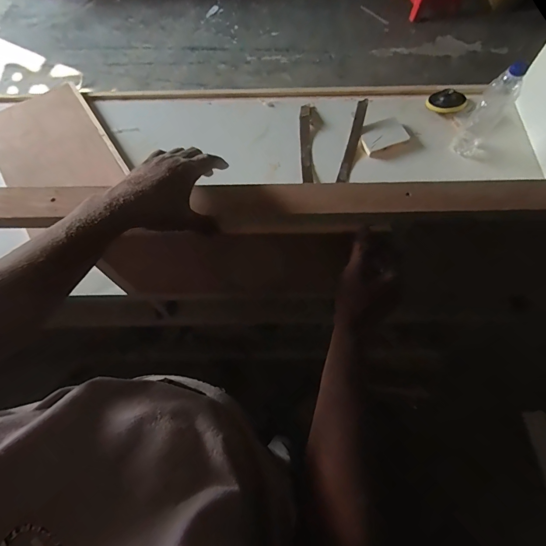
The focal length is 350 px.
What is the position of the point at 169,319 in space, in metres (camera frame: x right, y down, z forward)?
(-0.275, 0.122, 0.926)

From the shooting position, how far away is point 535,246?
718mm

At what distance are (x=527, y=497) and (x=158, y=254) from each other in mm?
1538

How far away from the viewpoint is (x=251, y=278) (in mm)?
814

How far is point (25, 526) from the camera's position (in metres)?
0.187

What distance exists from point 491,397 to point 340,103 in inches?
68.74

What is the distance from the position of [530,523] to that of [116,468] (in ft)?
5.335

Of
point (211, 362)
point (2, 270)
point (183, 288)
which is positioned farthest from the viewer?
point (211, 362)

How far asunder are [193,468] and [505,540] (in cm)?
158.8

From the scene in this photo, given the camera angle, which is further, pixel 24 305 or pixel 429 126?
pixel 429 126

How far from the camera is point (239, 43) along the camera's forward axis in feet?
8.023

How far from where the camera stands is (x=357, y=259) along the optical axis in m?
0.445

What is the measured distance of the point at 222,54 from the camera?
2.343 m

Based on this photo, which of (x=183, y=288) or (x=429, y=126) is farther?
(x=429, y=126)

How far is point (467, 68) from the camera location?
2.179 m

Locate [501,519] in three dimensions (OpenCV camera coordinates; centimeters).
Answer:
(88.3, 95.2, 135.5)

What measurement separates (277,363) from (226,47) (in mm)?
2260

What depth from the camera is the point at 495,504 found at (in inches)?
55.18

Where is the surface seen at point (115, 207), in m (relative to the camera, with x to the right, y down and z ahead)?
(-0.162, -0.067, 0.359)

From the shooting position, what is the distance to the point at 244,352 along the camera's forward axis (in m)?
1.317

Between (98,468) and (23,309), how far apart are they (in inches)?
7.87

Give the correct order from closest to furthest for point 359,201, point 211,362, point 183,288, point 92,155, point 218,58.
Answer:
point 359,201 → point 183,288 → point 92,155 → point 211,362 → point 218,58

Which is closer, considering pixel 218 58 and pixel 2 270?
pixel 2 270
